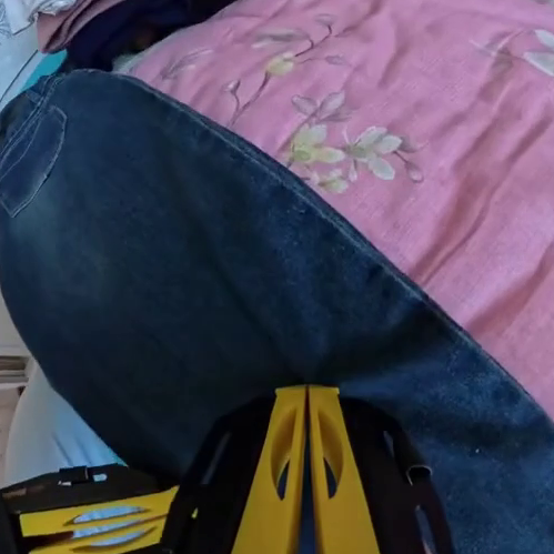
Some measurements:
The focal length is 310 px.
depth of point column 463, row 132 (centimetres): 17.5
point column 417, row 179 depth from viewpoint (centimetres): 17.2
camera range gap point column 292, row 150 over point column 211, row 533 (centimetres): 15.2
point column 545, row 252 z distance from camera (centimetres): 13.8
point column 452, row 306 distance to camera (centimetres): 14.7
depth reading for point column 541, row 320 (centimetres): 12.9
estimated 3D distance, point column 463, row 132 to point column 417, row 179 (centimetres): 5.2
